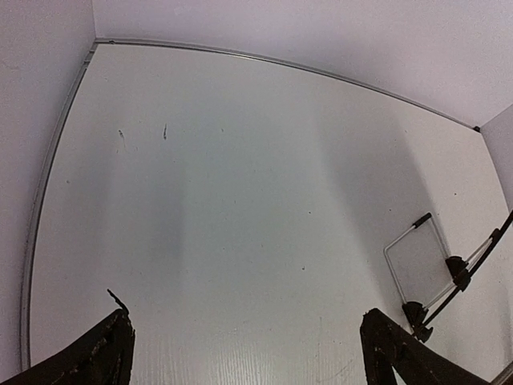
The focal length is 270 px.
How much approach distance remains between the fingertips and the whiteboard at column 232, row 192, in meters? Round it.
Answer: Around 0.26 meters forward.
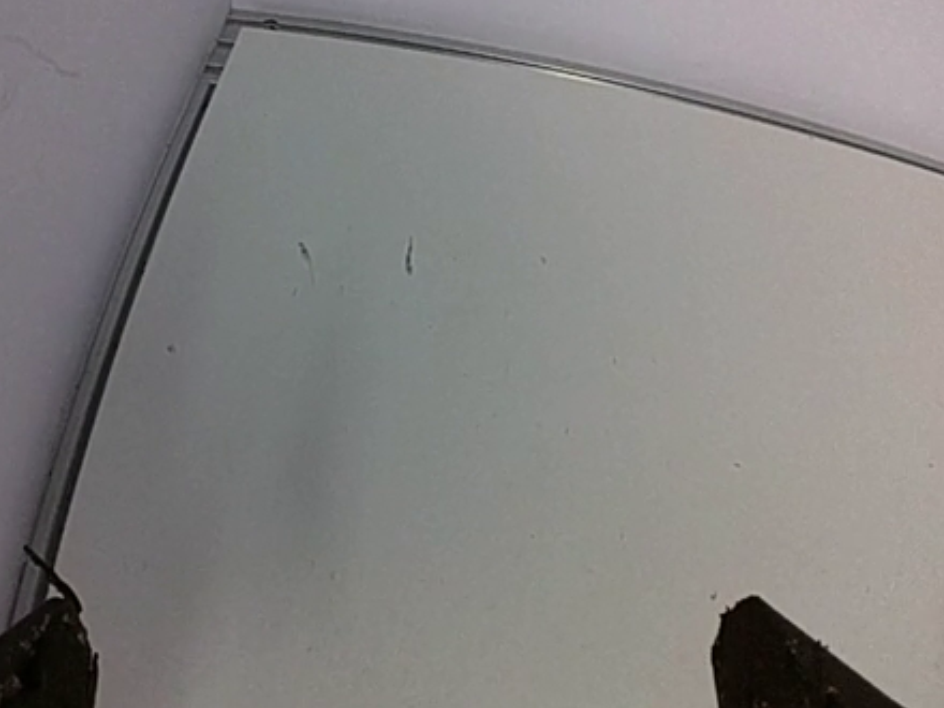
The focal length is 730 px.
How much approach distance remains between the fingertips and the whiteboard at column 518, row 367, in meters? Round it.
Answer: Around 0.29 meters forward.
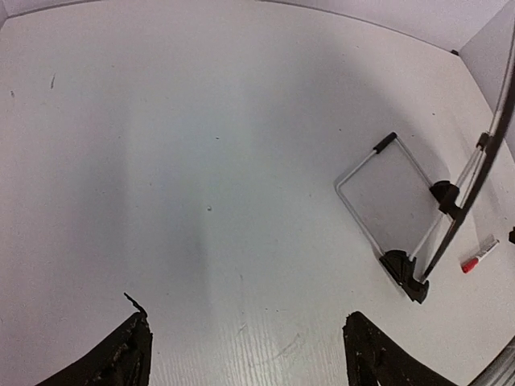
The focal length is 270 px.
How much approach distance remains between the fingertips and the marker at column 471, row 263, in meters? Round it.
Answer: Around 0.17 meters forward.
